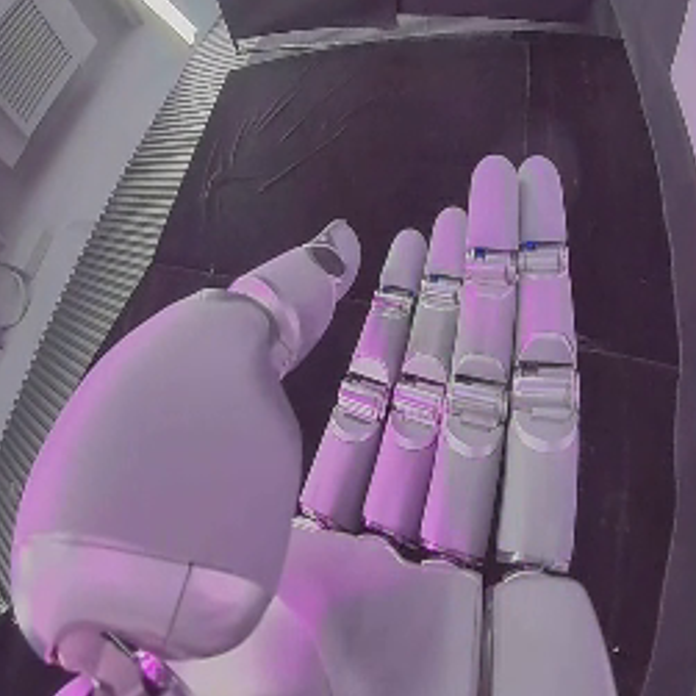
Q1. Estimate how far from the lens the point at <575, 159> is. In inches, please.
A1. It's 32.2 in away.

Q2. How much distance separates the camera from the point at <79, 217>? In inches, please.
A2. Approximately 59.8 in.

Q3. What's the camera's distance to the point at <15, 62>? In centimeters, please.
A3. Looks like 109.4 cm.

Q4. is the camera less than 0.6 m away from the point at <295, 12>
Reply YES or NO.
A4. NO

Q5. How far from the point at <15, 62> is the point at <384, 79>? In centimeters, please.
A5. Roughly 173.5 cm.

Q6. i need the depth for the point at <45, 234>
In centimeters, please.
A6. The depth is 148.5 cm.

